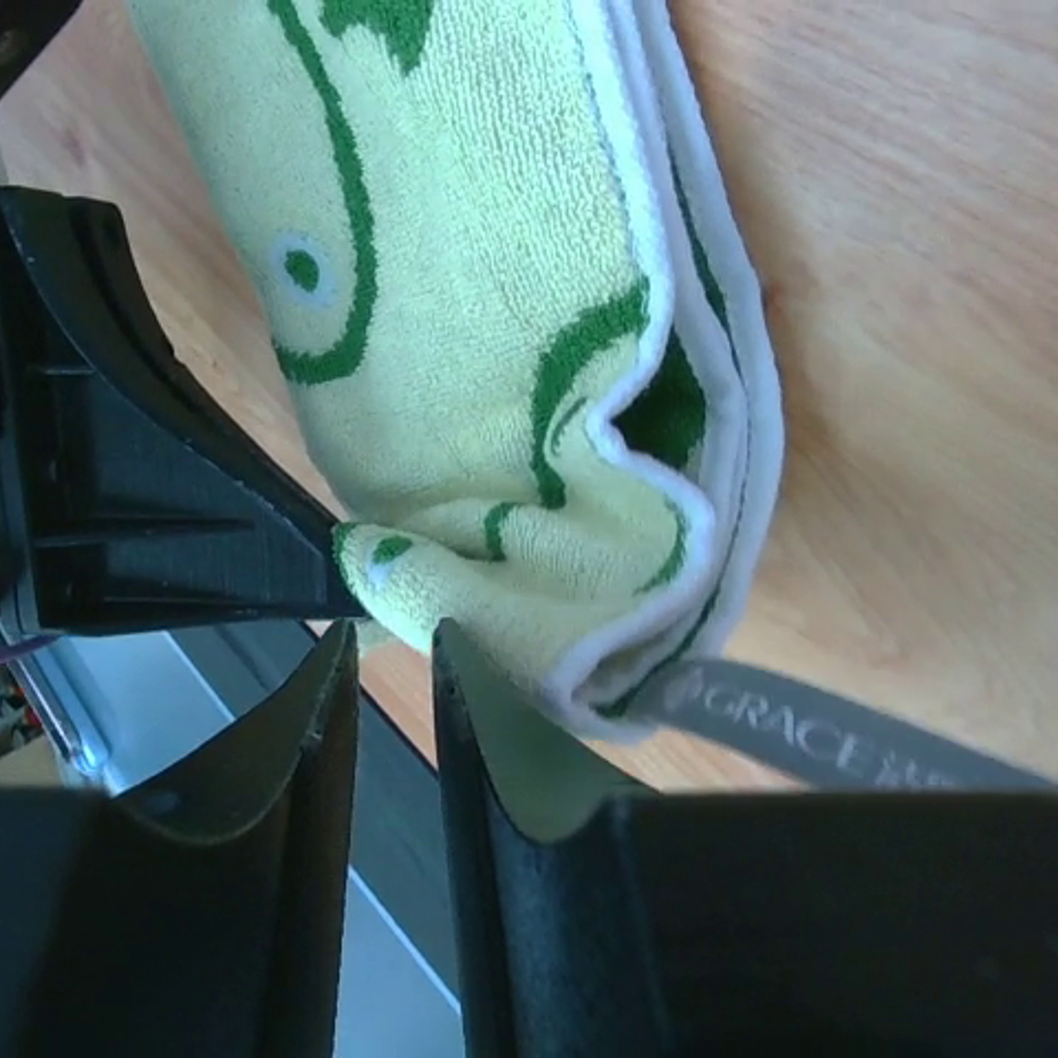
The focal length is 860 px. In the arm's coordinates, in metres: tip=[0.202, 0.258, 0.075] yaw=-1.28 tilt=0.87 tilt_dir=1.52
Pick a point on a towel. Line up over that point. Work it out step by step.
Towel: pixel (468, 192)
Going straight down, the gripper lands at: (469, 597)
Gap right in the picture ≈ -0.031 m
Gap up in the picture ≈ 0.064 m
Picture right, in the arm's axes = (cos(yaw), sin(yaw)) = (cos(-1.28), sin(-1.28)) = (0.287, -0.958)
Picture up, in the arm's axes = (-sin(yaw), cos(yaw)) = (0.958, 0.287)
Move = gap right × picture right + gap up × picture up = -0.031 × (0.287, -0.958) + 0.064 × (0.958, 0.287) = (0.052, 0.048) m
Target = tip + move = (0.202, 0.258) + (0.052, 0.048) = (0.254, 0.306) m
Distance to move = √(0.052² + 0.048²) = 0.071 m
Already lined up (within 0.02 m)? 0.071 ≥ 0.02, so no
